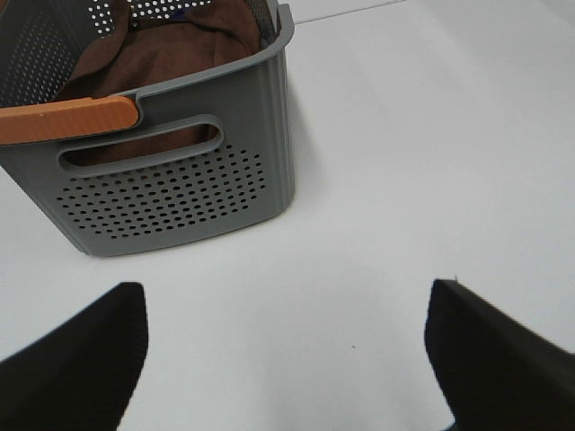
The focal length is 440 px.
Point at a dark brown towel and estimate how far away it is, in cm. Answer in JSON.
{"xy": [171, 54], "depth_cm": 44.6}
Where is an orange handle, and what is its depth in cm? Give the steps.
Location: (67, 118)
Endpoints: (66, 100), (70, 137)
Size in the image = √((70 − 66)² + (137 − 100)²) = 37 px
True size ≈ 2.4 cm
Depth = focal length × true size / size in the image = 440 × 2.4 / 37 = 28.5 cm
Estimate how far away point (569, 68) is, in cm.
56.7
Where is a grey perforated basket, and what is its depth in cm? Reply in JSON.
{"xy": [180, 193], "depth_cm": 37.5}
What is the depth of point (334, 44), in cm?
65.2
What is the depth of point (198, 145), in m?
0.339
